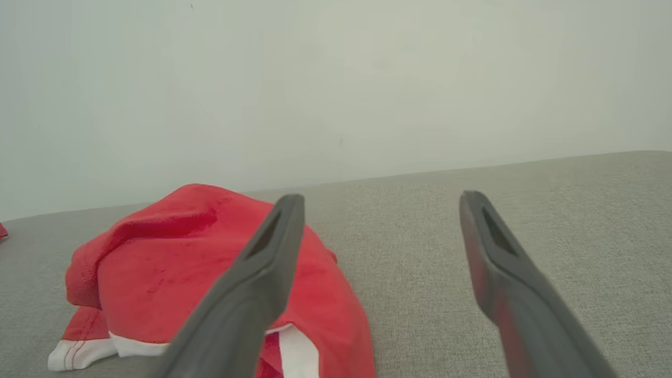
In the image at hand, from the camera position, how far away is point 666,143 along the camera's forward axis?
59.4cm

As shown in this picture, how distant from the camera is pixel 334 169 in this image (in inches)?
28.15

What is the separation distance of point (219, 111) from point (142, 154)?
178mm

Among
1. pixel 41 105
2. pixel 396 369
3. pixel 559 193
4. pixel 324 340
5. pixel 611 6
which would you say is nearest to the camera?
pixel 324 340

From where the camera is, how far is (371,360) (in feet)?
0.79

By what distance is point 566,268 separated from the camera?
0.30 metres

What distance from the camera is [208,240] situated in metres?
0.30

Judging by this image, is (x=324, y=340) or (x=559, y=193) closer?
(x=324, y=340)

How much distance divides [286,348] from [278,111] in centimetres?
51.2

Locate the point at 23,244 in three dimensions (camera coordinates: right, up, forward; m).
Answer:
(-0.386, -0.068, 0.538)

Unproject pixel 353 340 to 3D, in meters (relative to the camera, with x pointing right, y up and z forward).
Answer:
(0.011, -0.088, 0.232)

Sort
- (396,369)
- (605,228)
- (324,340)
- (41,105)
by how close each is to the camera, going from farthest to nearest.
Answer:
1. (41,105)
2. (605,228)
3. (396,369)
4. (324,340)

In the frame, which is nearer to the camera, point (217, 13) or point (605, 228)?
point (605, 228)

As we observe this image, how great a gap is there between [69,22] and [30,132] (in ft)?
0.77

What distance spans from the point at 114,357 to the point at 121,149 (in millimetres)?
535

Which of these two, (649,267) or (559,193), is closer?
(649,267)

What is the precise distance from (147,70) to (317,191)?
0.39 metres

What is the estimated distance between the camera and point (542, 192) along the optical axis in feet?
1.33

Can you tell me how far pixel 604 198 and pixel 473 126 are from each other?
0.29 meters

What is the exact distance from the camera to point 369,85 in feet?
2.08

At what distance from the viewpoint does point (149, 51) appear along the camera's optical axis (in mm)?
667

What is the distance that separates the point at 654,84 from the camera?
0.55 m

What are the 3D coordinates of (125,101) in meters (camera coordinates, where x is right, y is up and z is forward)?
(-0.360, 0.152, 0.716)
